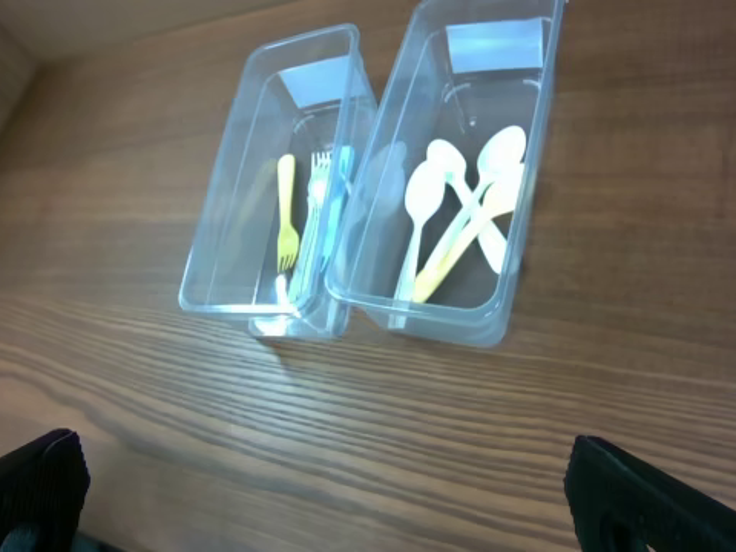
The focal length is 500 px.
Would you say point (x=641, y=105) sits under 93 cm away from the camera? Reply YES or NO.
YES
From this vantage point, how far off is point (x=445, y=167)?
48.6 cm
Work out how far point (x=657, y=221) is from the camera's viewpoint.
41.5 cm
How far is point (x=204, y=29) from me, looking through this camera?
78.4 cm
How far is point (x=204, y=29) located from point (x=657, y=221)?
71.3 cm
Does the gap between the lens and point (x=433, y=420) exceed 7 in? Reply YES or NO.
YES
